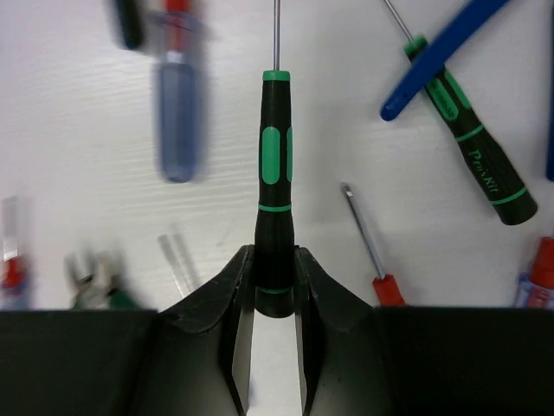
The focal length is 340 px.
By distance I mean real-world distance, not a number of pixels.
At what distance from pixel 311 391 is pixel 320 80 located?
143 millimetres

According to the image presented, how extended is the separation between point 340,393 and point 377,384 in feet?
0.065

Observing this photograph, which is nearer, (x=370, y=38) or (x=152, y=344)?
(x=152, y=344)

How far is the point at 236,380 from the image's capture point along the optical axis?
0.248 ft

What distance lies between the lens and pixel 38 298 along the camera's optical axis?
0.228 m

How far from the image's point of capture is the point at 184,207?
0.641 feet

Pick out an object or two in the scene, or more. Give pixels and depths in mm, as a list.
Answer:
- thin red-handled screwdriver (381, 281): 181 mm
- blue-handled screwdriver (180, 121): 172 mm
- blue handle (441, 52): 142 mm
- black-and-green screwdriver (275, 173): 126 mm

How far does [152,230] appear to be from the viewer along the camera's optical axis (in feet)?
0.663

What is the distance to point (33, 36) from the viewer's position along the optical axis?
0.183 metres

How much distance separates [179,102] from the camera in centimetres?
16.9

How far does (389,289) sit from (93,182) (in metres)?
0.179

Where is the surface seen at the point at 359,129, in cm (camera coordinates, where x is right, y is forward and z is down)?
(4.3, 17.0, -3.9)

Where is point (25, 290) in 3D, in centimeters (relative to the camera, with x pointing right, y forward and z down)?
(-16.5, 22.4, 5.6)

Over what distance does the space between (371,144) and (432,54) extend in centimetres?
4.7

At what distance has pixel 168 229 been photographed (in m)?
0.200

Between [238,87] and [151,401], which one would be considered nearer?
[151,401]

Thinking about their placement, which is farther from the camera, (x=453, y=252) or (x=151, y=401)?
(x=453, y=252)

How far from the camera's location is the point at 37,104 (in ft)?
0.632
